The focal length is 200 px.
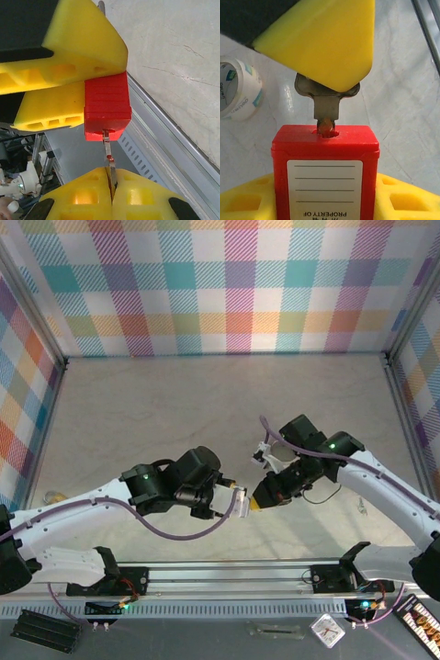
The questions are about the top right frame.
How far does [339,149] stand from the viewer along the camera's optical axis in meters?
0.067

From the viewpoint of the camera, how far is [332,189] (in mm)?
71

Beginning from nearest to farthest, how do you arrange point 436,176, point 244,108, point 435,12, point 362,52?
point 362,52, point 436,176, point 435,12, point 244,108

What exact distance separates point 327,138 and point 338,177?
1.4 centimetres

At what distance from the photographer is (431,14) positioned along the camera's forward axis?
9.91 inches

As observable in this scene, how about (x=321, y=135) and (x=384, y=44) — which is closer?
(x=321, y=135)

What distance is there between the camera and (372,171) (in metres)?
0.069

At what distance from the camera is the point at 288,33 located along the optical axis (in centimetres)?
4.2

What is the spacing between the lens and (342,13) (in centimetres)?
4.5

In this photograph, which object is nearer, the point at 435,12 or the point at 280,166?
the point at 280,166

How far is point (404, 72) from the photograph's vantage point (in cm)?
25.3

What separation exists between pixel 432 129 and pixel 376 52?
12.1 centimetres

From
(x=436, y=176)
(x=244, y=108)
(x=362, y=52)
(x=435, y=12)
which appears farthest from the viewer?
(x=244, y=108)

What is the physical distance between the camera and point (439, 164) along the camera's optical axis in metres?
0.225

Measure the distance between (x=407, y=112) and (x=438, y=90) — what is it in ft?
0.140

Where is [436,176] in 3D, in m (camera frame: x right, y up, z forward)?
(0.118, -0.074, 0.224)

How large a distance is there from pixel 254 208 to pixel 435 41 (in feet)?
0.862

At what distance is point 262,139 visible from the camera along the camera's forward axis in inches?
12.38

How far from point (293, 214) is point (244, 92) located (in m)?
0.250

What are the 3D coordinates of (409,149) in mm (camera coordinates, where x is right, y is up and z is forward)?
(94, -47, 238)

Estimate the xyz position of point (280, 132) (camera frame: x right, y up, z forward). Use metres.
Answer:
(-0.019, -0.009, 0.076)

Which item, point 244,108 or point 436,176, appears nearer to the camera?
point 436,176
